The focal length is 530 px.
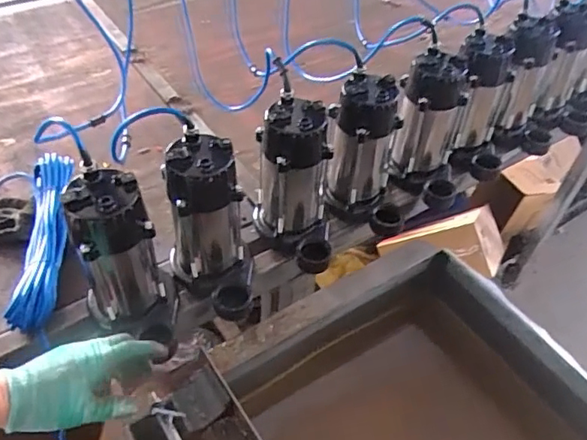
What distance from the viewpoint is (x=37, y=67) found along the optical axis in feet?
3.773

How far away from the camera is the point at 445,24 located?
1253 mm

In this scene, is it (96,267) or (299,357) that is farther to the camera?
(299,357)

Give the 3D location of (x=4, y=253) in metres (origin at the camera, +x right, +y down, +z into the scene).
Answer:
(-0.441, 0.051, 0.808)

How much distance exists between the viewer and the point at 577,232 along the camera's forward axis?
5.974 feet

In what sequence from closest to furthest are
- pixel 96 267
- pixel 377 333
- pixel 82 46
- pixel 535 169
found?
1. pixel 96 267
2. pixel 377 333
3. pixel 82 46
4. pixel 535 169

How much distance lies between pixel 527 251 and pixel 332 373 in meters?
1.000

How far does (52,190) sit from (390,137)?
561 millimetres

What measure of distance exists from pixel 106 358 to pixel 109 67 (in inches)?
30.99

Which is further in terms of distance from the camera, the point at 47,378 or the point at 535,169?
the point at 535,169

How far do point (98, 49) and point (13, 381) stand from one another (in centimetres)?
84.8

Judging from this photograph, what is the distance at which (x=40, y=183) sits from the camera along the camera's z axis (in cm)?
89.0

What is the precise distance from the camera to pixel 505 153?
104.1 cm

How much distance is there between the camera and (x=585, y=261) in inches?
70.67

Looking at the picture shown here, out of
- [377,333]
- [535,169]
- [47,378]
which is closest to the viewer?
[47,378]

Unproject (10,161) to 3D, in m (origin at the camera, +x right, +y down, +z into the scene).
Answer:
(-0.505, -0.105, 0.945)

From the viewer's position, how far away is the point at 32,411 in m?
0.514

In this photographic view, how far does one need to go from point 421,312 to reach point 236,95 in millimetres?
602

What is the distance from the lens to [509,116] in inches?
40.11

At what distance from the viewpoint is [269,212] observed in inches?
34.71

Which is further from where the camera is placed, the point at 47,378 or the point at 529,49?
the point at 529,49

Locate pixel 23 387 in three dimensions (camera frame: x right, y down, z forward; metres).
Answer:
(-0.262, 0.162, 0.515)

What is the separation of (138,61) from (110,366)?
829mm
